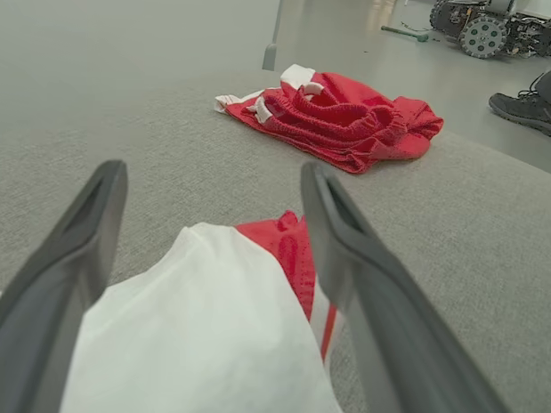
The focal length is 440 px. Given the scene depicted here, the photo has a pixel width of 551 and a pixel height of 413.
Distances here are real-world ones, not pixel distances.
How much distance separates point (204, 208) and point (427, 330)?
22.4 centimetres

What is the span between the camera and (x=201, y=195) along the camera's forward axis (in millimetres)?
295

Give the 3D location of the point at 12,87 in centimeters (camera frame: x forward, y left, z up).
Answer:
(56.8, 38.2, 17.2)

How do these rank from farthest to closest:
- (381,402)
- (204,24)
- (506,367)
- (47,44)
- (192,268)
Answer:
1. (204,24)
2. (47,44)
3. (506,367)
4. (192,268)
5. (381,402)

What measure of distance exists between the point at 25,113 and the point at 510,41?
9.782ft

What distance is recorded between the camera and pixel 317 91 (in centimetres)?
37.8

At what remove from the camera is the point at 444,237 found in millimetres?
328

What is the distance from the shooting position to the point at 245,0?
92.2cm

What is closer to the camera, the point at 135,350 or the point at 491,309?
the point at 135,350

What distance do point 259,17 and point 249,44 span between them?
0.066 meters

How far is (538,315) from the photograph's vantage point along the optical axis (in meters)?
0.291

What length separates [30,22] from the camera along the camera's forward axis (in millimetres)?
543

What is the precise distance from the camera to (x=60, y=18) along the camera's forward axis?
0.577m

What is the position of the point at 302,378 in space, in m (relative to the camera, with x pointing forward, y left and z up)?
(0.158, -0.008, -0.058)

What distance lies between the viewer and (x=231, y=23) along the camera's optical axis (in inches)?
36.27

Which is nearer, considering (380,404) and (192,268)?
(380,404)

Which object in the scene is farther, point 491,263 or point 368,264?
point 491,263

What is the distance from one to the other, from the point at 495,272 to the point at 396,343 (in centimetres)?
27.1

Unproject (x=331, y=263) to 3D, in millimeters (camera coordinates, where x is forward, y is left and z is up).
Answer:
(88, -10, -11)

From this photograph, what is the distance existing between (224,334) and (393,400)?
0.313 feet

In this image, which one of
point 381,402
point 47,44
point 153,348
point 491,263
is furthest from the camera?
point 47,44

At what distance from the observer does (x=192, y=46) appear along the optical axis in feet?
2.801

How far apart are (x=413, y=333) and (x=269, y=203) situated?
0.777 feet
